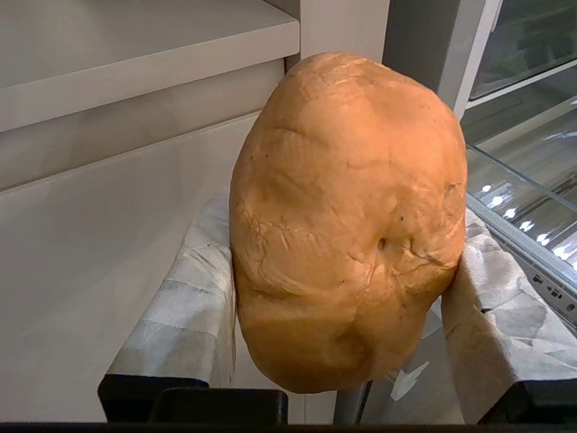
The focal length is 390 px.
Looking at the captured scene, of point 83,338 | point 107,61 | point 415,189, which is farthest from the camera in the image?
point 83,338

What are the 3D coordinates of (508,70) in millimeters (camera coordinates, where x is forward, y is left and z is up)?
(399, -229, 152)

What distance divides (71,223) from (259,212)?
0.548 feet

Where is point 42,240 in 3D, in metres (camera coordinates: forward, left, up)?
(0.225, 0.139, -0.014)

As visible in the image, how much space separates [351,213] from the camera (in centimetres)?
10.2

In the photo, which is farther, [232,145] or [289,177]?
[232,145]

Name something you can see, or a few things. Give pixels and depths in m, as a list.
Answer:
- lumpy tan bread (347, 216): 0.102 m

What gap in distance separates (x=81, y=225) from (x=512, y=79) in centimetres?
41.7

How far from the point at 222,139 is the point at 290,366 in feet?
0.550

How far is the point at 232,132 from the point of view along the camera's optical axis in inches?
9.92

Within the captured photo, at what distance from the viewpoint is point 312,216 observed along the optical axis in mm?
103

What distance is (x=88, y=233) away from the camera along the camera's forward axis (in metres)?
0.237

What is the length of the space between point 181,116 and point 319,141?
15.9 centimetres

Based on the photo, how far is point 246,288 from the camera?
0.115 metres

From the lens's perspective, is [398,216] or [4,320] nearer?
[398,216]

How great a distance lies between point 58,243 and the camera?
23.1 cm

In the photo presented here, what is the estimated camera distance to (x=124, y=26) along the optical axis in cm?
21.3

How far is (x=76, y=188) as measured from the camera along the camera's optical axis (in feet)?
0.722
